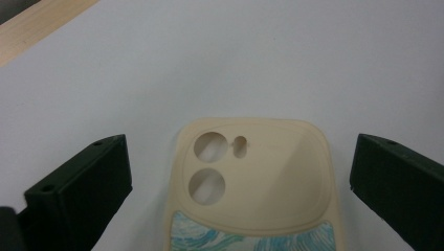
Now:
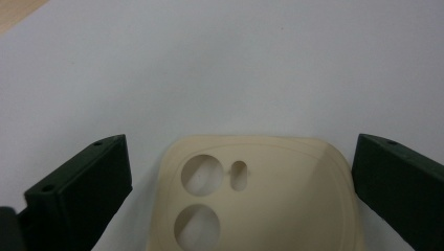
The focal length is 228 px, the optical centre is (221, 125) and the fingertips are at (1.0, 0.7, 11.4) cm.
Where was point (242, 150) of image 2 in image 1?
[243, 128]
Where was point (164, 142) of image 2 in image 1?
[179, 124]
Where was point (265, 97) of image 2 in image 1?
[262, 91]
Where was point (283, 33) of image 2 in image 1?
[276, 43]
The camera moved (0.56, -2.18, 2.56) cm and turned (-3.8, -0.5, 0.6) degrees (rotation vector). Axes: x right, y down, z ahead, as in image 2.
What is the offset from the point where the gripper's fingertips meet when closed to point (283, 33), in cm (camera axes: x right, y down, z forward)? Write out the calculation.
Match in image 1: (276, 43)
Lens distortion: small
With the camera's turn undone = (276, 43) rotated by (3.8, 0.5, -0.6) degrees = (279, 25)
Disparity in y = 25 - 33 = -8 px, too small to triangulate
Depth by eye ~ 15.3 cm
Right of the camera = (x - centre x) * depth / focal length = (283 - 221) * 15.3 / 228 = 4.2 cm
Down from the camera = (y - centre y) * depth / focal length = (33 - 125) * 15.3 / 228 = -6.2 cm
From the fingertips = (right, down, depth) - fingertips = (4.2, -6.2, 15.3) - (1.0, 0.7, 11.4) = (3.2, -6.9, 3.9) cm
If I closed now, would that point be between the fingertips? no
